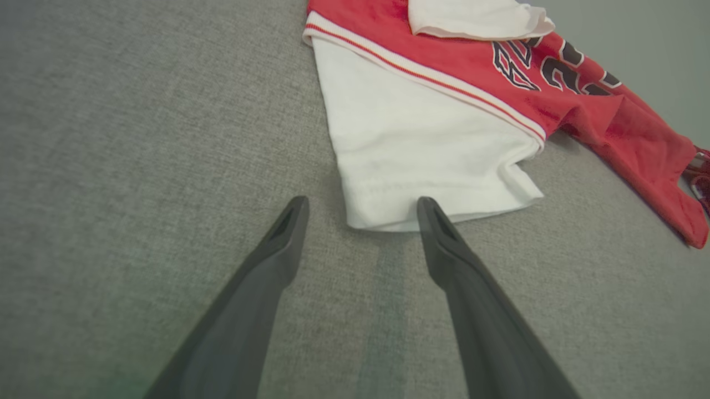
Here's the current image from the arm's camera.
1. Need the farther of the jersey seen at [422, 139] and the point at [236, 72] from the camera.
The jersey seen at [422, 139], it's more distant.
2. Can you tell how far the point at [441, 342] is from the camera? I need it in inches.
Its depth is about 4.0 inches.
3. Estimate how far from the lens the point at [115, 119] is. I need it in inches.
About 3.5 inches.
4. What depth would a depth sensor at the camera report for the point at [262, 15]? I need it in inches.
That's 5.5 inches.
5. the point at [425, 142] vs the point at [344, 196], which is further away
Farther: the point at [425, 142]
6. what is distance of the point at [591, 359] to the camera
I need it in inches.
5.0 inches.
